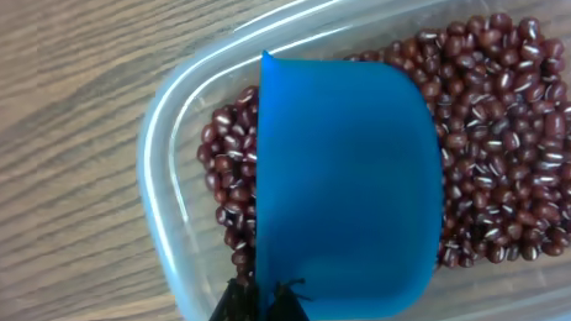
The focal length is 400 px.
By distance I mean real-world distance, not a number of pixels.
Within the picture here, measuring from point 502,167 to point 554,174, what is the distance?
0.056 ft

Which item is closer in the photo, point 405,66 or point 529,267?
point 405,66

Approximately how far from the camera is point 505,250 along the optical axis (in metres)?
0.148

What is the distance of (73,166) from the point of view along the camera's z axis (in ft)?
0.674

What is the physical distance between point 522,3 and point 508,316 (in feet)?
0.476

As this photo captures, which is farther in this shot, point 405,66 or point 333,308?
point 405,66

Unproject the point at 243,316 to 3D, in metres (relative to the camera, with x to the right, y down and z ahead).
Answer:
(-0.008, 0.029, 0.074)

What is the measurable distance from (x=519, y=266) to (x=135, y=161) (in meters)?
0.194

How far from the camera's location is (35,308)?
21.4 cm

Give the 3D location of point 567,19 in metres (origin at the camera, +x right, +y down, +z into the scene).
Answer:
(0.125, -0.063, 0.180)

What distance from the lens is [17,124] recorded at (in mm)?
206

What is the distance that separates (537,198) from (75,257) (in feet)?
0.707

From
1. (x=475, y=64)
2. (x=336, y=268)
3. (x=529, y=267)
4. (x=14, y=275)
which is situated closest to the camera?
(x=336, y=268)

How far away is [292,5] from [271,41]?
2.1 cm

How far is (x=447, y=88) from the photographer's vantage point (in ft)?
0.485

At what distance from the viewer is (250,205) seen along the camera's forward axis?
155mm

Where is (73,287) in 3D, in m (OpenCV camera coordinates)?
(-0.115, 0.068, 0.211)

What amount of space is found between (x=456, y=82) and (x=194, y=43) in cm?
12.1

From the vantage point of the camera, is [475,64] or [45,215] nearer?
[475,64]

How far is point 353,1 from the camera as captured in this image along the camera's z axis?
18.5 centimetres

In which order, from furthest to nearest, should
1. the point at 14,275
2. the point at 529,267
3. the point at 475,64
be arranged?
1. the point at 14,275
2. the point at 529,267
3. the point at 475,64

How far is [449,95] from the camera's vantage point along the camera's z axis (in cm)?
14.7

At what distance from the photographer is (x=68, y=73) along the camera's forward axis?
0.660 ft
